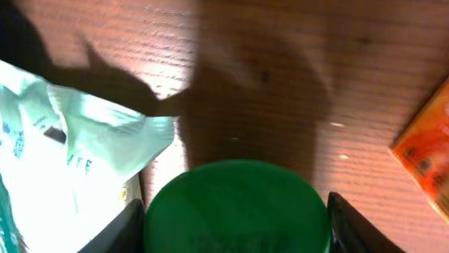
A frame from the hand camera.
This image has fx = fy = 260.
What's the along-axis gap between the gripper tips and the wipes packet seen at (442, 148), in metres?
Roughly 0.01 metres
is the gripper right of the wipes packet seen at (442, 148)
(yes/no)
No
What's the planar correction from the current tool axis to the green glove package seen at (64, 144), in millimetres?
58 millimetres to the left, 27 millimetres up
